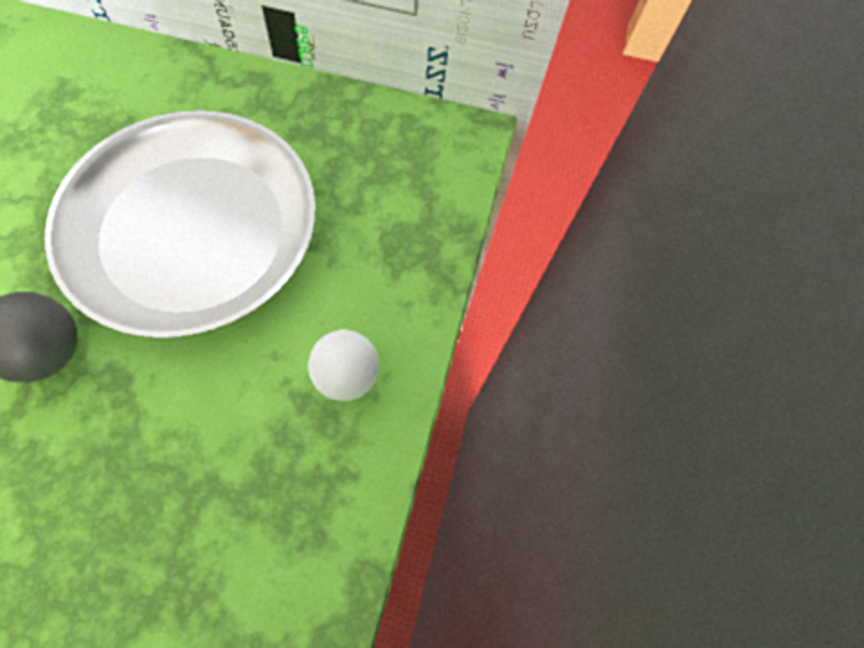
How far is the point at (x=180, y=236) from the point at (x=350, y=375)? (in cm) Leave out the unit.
17.6
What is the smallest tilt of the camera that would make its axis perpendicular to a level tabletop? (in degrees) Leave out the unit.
23
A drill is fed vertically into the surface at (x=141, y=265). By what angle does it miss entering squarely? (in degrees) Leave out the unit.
0
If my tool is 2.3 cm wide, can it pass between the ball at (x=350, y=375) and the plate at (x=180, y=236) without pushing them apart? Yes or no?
Yes.
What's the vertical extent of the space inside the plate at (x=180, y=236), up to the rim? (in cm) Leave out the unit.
2.1
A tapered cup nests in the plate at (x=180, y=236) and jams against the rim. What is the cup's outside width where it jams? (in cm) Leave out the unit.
17.7
